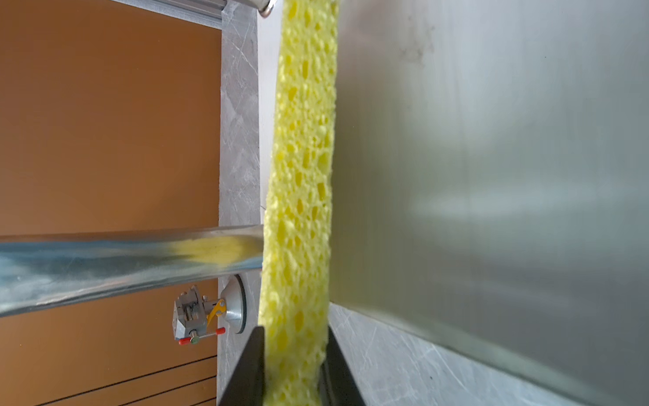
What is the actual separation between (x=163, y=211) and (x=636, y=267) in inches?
21.28

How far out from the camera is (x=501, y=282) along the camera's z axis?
3.21 inches

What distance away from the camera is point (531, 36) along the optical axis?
7.2 cm

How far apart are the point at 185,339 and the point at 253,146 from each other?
0.763ft

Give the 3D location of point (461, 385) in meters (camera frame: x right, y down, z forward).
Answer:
(0.066, 0.083, 0.165)

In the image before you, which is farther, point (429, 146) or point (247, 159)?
point (247, 159)

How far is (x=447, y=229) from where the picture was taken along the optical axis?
91 millimetres

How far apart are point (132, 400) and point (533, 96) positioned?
2.154ft

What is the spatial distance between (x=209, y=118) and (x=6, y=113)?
0.949 ft

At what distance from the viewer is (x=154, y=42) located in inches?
18.37

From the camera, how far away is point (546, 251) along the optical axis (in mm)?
74

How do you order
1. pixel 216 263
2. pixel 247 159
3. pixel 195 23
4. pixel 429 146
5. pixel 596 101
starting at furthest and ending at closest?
pixel 195 23 → pixel 247 159 → pixel 216 263 → pixel 429 146 → pixel 596 101

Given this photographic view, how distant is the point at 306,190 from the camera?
78mm

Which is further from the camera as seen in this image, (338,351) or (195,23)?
(195,23)

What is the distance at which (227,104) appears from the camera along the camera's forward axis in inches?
18.09

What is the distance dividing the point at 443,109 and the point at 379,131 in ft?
0.079

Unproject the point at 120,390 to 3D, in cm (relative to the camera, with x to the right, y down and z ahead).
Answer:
(-34.0, 28.8, 48.5)

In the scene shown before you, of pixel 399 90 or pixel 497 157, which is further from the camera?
pixel 399 90

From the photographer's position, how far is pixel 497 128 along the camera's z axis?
3.11 inches

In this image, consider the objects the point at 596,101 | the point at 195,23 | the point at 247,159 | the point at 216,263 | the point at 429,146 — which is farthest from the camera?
the point at 195,23

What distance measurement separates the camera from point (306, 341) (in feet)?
0.252

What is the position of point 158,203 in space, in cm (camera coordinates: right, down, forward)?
(-28.5, 0.0, 48.2)

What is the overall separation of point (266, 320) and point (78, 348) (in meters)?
0.555
